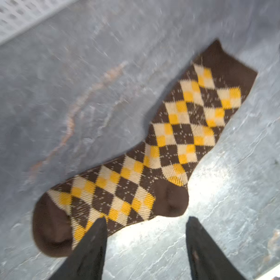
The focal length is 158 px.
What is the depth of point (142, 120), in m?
0.19
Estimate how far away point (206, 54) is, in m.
0.19
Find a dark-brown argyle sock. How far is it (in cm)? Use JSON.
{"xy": [158, 155], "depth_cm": 18.6}
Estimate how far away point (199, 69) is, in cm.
19.3
